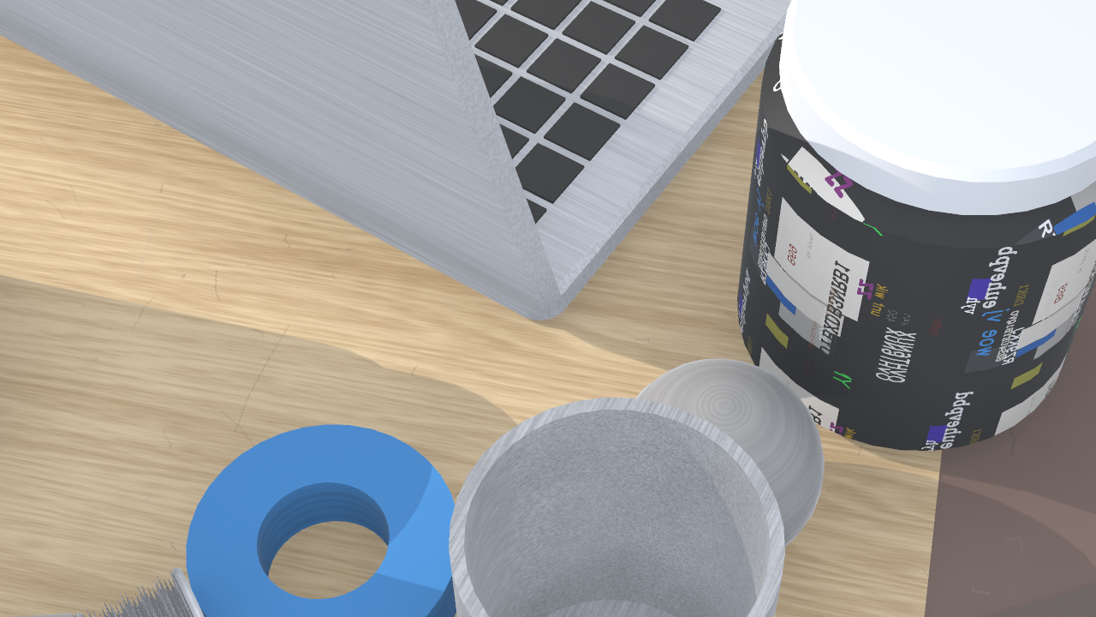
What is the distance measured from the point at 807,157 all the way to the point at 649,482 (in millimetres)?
82

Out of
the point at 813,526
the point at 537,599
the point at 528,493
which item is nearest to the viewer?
the point at 528,493

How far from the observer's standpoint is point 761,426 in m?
0.41

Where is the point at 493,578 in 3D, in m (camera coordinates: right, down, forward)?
(-0.012, 0.060, 0.397)

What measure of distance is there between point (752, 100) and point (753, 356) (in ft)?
0.33

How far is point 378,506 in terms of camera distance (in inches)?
17.31

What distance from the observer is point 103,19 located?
1.584ft

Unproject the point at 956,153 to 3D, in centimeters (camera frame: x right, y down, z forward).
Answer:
(8.7, -3.3, 38.3)

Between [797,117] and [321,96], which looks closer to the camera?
[797,117]

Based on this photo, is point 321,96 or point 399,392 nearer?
point 321,96

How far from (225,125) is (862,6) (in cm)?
18.8

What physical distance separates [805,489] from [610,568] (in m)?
0.05

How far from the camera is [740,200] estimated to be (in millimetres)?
519

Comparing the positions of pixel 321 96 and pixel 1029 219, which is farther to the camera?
pixel 321 96

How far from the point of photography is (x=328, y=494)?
447 mm

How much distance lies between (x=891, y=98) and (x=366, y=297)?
0.560ft

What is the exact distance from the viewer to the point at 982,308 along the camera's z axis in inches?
16.20

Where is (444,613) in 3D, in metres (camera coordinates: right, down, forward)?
(-0.025, 0.073, 0.431)

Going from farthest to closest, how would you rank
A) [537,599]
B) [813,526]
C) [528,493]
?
1. [813,526]
2. [537,599]
3. [528,493]

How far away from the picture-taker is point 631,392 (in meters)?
0.48

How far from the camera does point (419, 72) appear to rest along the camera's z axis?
1.249ft

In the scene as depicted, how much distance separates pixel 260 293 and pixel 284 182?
37 mm

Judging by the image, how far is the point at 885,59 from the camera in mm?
400
